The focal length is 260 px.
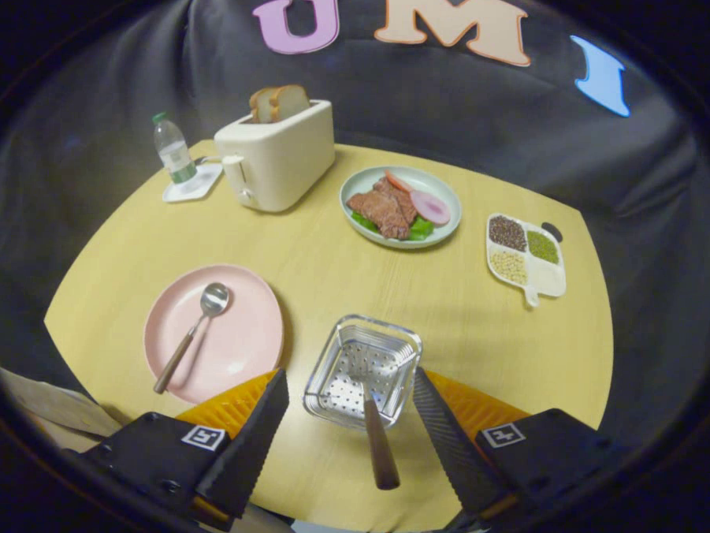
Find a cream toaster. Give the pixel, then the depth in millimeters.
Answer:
(276, 157), 332 millimeters

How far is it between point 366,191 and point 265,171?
0.189 m

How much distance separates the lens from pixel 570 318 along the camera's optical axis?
30.7 centimetres

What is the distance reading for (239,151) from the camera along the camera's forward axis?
1.022 ft

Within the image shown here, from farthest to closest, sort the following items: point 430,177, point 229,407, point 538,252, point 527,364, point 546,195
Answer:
1. point 546,195
2. point 430,177
3. point 538,252
4. point 527,364
5. point 229,407

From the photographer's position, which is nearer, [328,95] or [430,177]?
[430,177]

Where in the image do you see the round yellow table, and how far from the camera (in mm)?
(477, 334), 301 mm

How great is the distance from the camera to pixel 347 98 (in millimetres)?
546

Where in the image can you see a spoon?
(194, 334)

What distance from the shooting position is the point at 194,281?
318mm

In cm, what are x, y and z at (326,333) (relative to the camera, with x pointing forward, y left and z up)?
(30.6, 3.5, -9.5)

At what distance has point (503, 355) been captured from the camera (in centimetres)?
28.2

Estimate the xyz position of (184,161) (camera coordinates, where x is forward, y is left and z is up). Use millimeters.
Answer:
(409, 355, 255)

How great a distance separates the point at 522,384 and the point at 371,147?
721 mm

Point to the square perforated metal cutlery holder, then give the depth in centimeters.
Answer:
[351, 358], 26.9 centimeters

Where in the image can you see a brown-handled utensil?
[379,445]

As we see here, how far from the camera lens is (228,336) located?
0.292 meters

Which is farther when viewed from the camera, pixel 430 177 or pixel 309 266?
pixel 430 177

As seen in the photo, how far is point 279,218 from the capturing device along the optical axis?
16.59 inches

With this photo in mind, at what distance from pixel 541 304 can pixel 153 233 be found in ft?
2.378

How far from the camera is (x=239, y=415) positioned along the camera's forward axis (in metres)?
0.083

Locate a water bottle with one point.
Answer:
[172,149]

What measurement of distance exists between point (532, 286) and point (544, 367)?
0.142 metres
